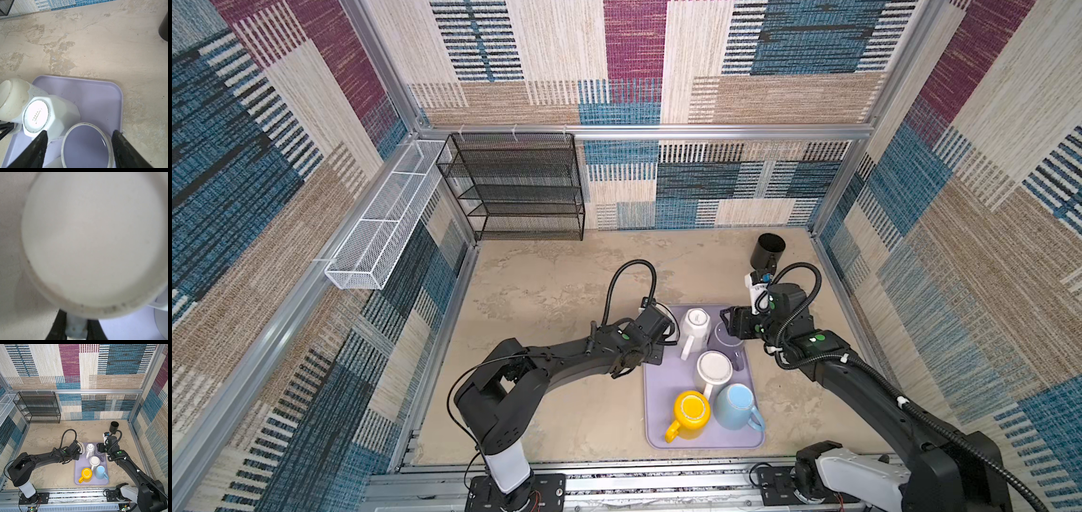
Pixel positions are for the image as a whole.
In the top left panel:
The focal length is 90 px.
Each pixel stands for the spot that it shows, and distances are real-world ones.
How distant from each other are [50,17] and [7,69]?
276 mm

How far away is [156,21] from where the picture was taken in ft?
0.937

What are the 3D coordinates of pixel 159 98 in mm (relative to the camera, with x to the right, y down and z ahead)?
(166, 30, 218)

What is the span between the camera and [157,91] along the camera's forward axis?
8.78 inches

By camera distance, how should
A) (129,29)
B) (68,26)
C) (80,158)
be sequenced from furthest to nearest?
(68,26), (129,29), (80,158)

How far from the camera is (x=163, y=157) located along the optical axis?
0.184 meters

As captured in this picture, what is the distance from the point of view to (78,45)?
0.322 metres

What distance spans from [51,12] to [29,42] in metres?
0.174

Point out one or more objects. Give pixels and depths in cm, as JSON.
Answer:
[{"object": "white faceted ceramic mug", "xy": [48, 116], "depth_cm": 13.8}, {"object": "upside-down lavender ceramic mug", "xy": [86, 145], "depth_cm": 14.0}]

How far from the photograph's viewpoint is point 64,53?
0.324 m

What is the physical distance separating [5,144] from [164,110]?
412 millimetres

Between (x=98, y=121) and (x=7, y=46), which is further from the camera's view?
(x=7, y=46)

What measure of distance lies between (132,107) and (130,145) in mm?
165

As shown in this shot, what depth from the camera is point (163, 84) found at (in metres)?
0.225

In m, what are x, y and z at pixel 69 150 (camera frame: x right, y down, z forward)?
(-0.022, 0.093, 0.142)

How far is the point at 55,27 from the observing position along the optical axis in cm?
38.3

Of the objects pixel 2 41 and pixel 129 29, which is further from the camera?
pixel 2 41

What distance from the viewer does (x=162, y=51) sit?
25.1 cm
